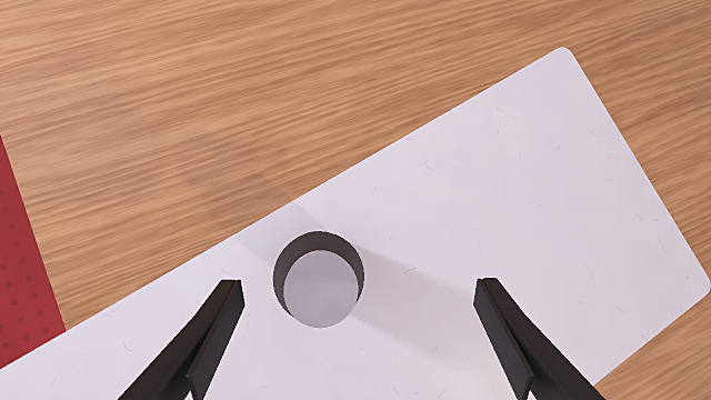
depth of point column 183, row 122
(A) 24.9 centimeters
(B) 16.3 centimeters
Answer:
A
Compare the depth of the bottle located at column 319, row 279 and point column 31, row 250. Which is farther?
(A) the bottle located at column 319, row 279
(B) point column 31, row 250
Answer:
B
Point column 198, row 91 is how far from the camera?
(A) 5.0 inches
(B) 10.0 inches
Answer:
B
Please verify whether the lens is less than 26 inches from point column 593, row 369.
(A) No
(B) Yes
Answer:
B
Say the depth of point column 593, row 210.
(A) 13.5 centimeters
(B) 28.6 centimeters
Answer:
B
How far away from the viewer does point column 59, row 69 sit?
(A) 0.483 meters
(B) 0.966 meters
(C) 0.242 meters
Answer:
C
